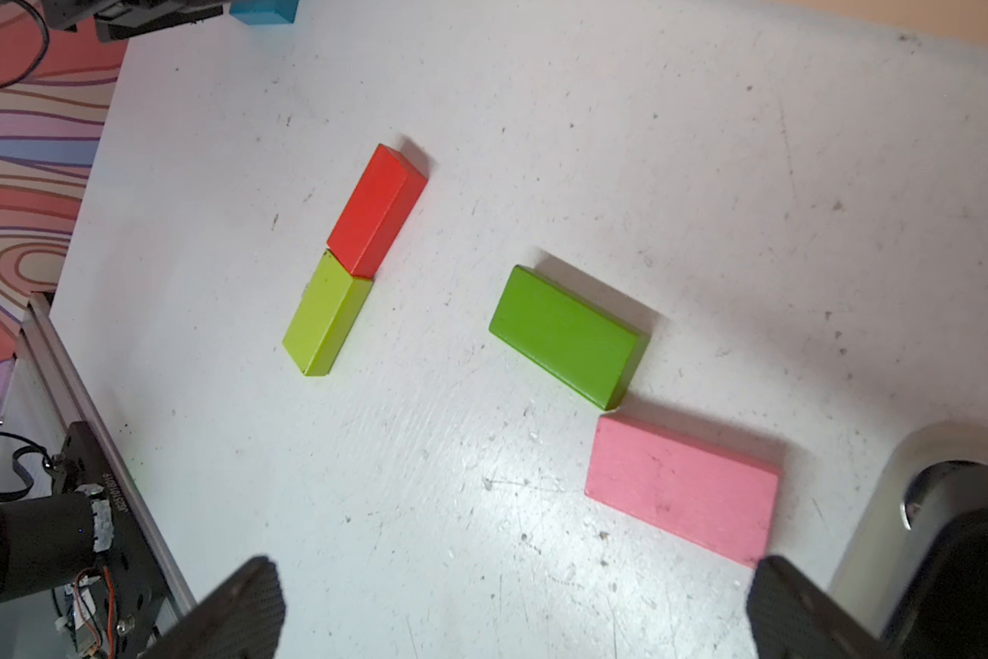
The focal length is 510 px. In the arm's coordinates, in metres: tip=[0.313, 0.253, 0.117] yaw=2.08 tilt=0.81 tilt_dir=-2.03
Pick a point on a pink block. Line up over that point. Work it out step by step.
Pink block: at (694, 489)
Where the gripper would land: (664, 499)
Gap right in the picture ≈ 0.010 m
Gap up in the picture ≈ 0.004 m
Picture right, in the arm's axes = (cos(yaw), sin(yaw)) = (cos(2.08), sin(2.08)) = (-0.487, 0.873)
Picture up, in the arm's axes = (-sin(yaw), cos(yaw)) = (-0.873, -0.487)
Move = gap right × picture right + gap up × picture up = 0.010 × (-0.487, 0.873) + 0.004 × (-0.873, -0.487) = (-0.008, 0.007) m
Target = tip + move = (0.313, 0.253) + (-0.008, 0.007) = (0.305, 0.260) m
Length of the move = √((-0.008)² + 0.007²) = 0.011 m
Lined up before moving (within 0.02 m)? 0.011 < 0.02, so yes
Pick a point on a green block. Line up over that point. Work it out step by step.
Green block: at (548, 324)
Where the gripper would land: (664, 499)
Gap right in the picture ≈ -0.042 m
Gap up in the picture ≈ 0.058 m
Picture right, in the arm's axes = (cos(yaw), sin(yaw)) = (cos(2.08), sin(2.08)) = (-0.487, 0.873)
Picture up, in the arm's axes = (-sin(yaw), cos(yaw)) = (-0.873, -0.487)
Move = gap right × picture right + gap up × picture up = -0.042 × (-0.487, 0.873) + 0.058 × (-0.873, -0.487) = (-0.030, -0.065) m
Target = tip + move = (0.313, 0.253) + (-0.030, -0.065) = (0.283, 0.188) m
Length of the move = √((-0.030)² + (-0.065)²) = 0.072 m
Lined up before moving (within 0.02 m)? 0.072 ≥ 0.02, so no
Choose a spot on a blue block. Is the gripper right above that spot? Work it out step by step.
Blue block: at (270, 8)
Where the gripper would land: (664, 499)
Gap right in the picture ≈ -0.240 m
Gap up in the picture ≈ 0.260 m
Picture right, in the arm's axes = (cos(yaw), sin(yaw)) = (cos(2.08), sin(2.08)) = (-0.487, 0.873)
Picture up, in the arm's axes = (-sin(yaw), cos(yaw)) = (-0.873, -0.487)
Move = gap right × picture right + gap up × picture up = -0.240 × (-0.487, 0.873) + 0.260 × (-0.873, -0.487) = (-0.110, -0.336) m
Target = tip + move = (0.313, 0.253) + (-0.110, -0.336) = (0.203, -0.083) m
Length of the move = √((-0.110)² + (-0.336)²) = 0.354 m
Lined up (within 0.02 m)? 0.354 ≥ 0.02, so no
